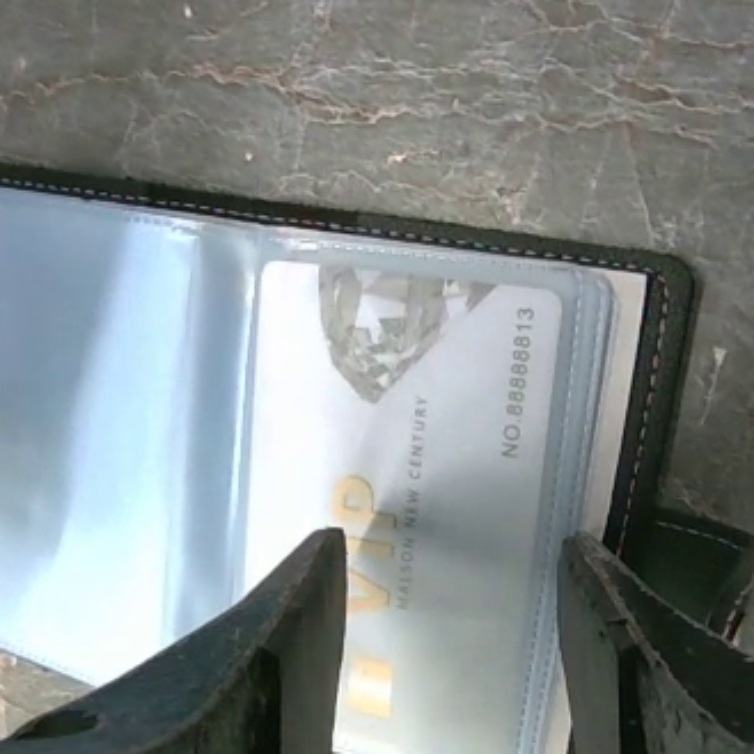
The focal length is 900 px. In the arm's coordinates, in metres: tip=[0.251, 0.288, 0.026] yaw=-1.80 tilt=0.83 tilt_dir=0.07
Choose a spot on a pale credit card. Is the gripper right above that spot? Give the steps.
Pale credit card: pixel (422, 420)
Going straight down, the gripper lands at: (460, 545)
Gap right in the image ~ -0.006 m
Gap up in the image ~ 0.022 m
Image right, in the arm's axes = (cos(yaw), sin(yaw)) = (cos(-1.80), sin(-1.80)) = (-0.227, -0.974)
Image up, in the arm's axes = (-sin(yaw), cos(yaw)) = (0.974, -0.227)
Move = gap right * image right + gap up * image up = -0.006 * (-0.227, -0.974) + 0.022 * (0.974, -0.227) = (0.023, 0.001) m
Target = tip + move = (0.251, 0.288) + (0.023, 0.001) = (0.274, 0.289) m
Distance to move = sqrt(0.023**2 + 0.001**2) = 0.023 m
Lined up (within 0.02 m)? 0.023 >= 0.02, so no
